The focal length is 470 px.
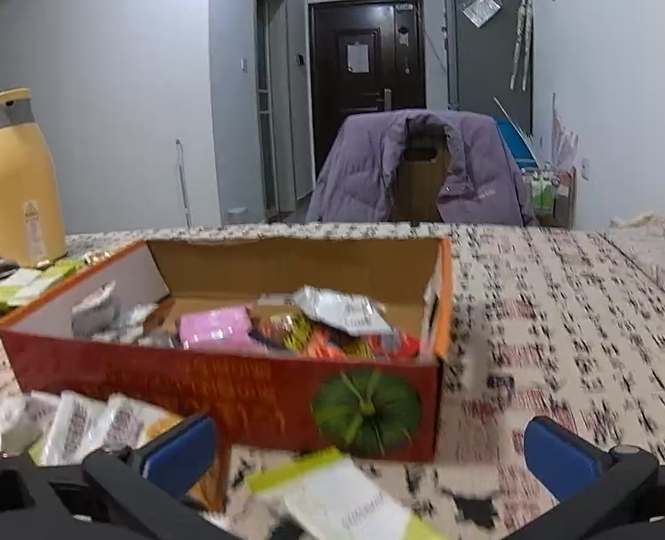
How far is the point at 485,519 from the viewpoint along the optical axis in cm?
19.9

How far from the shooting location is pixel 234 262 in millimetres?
477

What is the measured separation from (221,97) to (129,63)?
68.4 centimetres

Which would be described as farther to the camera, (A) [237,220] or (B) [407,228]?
(A) [237,220]

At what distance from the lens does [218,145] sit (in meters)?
2.870

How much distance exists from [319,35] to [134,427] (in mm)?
4869

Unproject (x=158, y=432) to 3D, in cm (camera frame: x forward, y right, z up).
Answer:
(23.7, -9.7, -8.6)

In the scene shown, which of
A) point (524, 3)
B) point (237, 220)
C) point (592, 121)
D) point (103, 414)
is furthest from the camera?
point (237, 220)

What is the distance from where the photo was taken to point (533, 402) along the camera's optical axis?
28.7 cm

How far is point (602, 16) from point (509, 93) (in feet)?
4.757

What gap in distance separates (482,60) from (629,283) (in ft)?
8.924

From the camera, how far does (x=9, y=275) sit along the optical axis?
59.6 cm

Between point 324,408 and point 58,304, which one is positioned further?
point 58,304

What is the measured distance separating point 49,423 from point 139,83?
9.844 ft

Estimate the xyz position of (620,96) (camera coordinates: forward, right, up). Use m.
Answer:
(1.282, 0.932, 0.599)

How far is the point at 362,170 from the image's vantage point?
1267mm

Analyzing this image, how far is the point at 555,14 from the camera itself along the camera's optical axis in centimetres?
197.4

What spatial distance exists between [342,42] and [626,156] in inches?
148.68

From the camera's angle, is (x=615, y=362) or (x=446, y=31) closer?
(x=615, y=362)

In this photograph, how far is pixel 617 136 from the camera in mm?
1347

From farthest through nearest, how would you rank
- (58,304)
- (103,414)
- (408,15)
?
(408,15) → (58,304) → (103,414)

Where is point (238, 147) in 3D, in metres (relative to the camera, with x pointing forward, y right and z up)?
(3.165, -0.655, 0.846)

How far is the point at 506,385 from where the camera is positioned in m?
0.311
